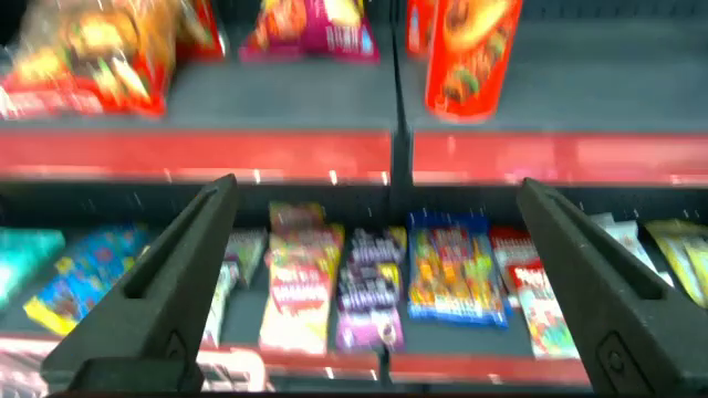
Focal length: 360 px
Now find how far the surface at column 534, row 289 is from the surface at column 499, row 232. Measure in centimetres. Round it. The distance is about 16 centimetres.
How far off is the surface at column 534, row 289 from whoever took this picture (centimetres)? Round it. It's 62 centimetres away.
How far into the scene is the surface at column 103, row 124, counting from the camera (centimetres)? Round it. About 33 centimetres from the camera.
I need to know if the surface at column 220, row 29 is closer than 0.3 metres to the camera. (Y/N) N
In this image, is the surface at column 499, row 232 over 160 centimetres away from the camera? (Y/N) N
